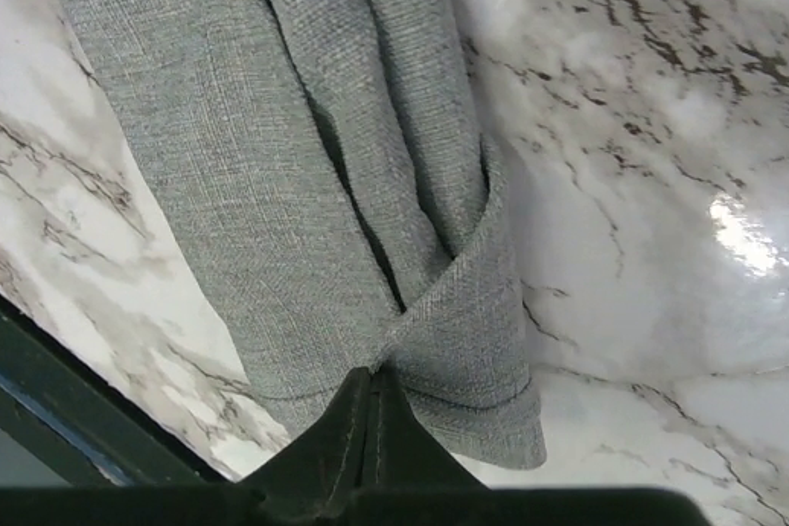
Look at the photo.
**Question:** Q: lateral offset of the cloth near column 281, row 78 from the end effector's fingertips.
**Answer:** 1.7 cm left

**Question:** Need depth of the cloth near column 281, row 78 from the camera.
**Answer:** ~11.7 cm

